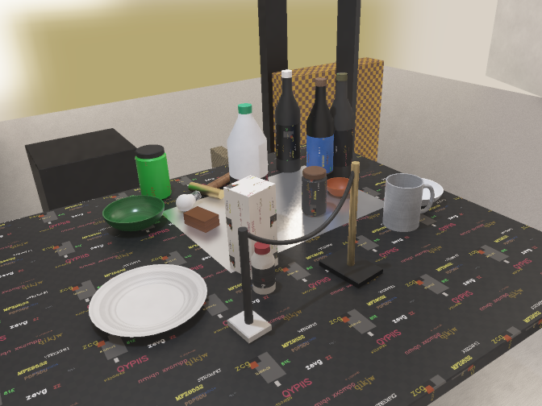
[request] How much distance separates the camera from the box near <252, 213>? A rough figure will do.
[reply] 92 centimetres
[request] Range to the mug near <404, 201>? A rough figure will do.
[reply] 110 centimetres
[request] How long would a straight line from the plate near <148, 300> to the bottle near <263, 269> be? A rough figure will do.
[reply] 23 centimetres
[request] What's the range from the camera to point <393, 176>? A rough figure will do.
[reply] 116 centimetres
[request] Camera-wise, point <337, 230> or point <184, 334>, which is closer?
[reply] Point <184, 334>
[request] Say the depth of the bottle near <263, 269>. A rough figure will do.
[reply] 92 centimetres
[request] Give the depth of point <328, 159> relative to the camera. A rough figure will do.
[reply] 134 centimetres
